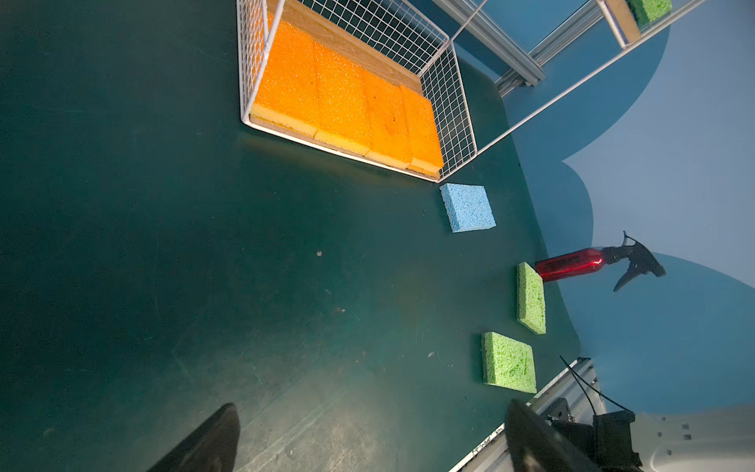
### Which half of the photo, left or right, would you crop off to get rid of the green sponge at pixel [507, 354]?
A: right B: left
A

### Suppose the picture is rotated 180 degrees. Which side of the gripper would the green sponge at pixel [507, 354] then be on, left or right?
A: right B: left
B

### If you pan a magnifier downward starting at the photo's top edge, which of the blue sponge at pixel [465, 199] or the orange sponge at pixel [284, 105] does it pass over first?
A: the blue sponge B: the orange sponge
B

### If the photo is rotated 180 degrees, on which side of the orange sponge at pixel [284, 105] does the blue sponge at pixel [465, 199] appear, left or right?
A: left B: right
A

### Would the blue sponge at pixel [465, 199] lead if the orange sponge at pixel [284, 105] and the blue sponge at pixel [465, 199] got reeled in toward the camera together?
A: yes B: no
B

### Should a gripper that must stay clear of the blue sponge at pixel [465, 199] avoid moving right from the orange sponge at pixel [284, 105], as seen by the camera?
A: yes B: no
A

